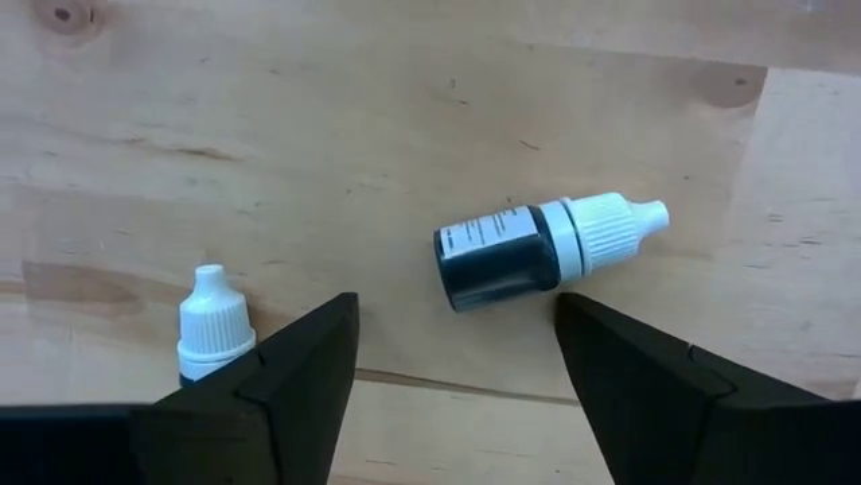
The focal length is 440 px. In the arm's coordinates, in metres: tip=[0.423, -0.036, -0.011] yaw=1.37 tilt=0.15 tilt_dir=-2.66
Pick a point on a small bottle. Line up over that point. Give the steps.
Small bottle: pixel (528, 248)
Spot straight below the gripper: (470, 314)
Offset right in the picture ≈ 0.011 m
Offset up in the picture ≈ 0.022 m
Picture right, in the arm's axes = (cos(yaw), sin(yaw)) = (cos(1.37), sin(1.37)) = (0.199, 0.980)
Picture up, in the arm's axes = (-sin(yaw), cos(yaw)) = (-0.980, 0.199)
Move = offset right × picture right + offset up × picture up = 0.011 × (0.199, 0.980) + 0.022 × (-0.980, 0.199) = (-0.019, 0.015) m
New position = tip + move = (0.423, -0.036) + (-0.019, 0.015) = (0.404, -0.021) m
Distance to move = √((-0.019)² + 0.015²) = 0.024 m
Lined up before the move (within 0.02 m)? 0.024 ≥ 0.02, so no
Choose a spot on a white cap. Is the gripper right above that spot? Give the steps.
White cap: pixel (217, 332)
Spot straight below the gripper: (470, 314)
Offset right in the picture ≈ -0.057 m
Offset up in the picture ≈ 0.000 m
Picture right, in the arm's axes = (cos(yaw), sin(yaw)) = (cos(1.37), sin(1.37)) = (0.199, 0.980)
Picture up, in the arm's axes = (-sin(yaw), cos(yaw)) = (-0.980, 0.199)
Move = offset right × picture right + offset up × picture up = -0.057 × (0.199, 0.980) + 0.000 × (-0.980, 0.199) = (-0.011, -0.056) m
New position = tip + move = (0.423, -0.036) + (-0.011, -0.056) = (0.412, -0.092) m
Distance to move = √((-0.011)² + (-0.056)²) = 0.057 m
Lined up (within 0.02 m)? 0.057 ≥ 0.02, so no
